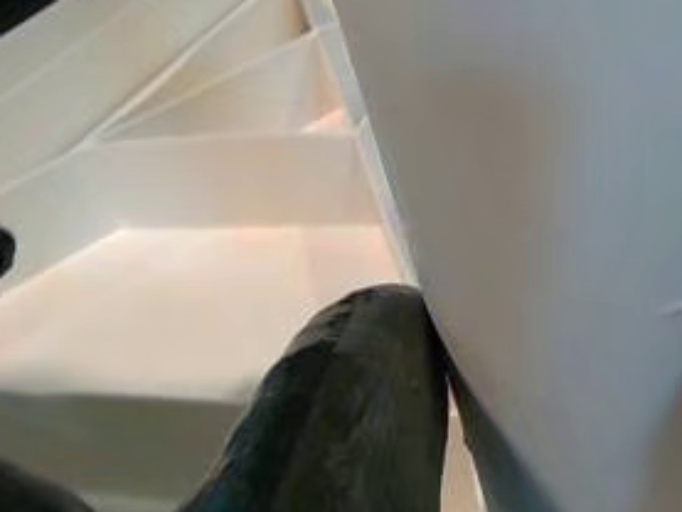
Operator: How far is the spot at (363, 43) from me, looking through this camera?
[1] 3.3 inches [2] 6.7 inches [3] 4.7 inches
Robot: [1]
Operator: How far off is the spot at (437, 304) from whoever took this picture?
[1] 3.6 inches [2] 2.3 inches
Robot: [1]
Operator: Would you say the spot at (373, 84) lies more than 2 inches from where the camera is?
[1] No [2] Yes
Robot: [2]
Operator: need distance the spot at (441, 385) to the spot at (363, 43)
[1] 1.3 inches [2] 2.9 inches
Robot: [1]
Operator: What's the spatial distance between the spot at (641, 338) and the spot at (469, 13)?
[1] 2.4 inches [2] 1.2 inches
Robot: [2]
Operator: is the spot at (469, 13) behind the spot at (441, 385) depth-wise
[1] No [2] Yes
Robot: [1]
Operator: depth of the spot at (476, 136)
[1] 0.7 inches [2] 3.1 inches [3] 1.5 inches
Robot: [2]
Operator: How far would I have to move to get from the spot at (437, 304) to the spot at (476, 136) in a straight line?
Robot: 0.7 inches
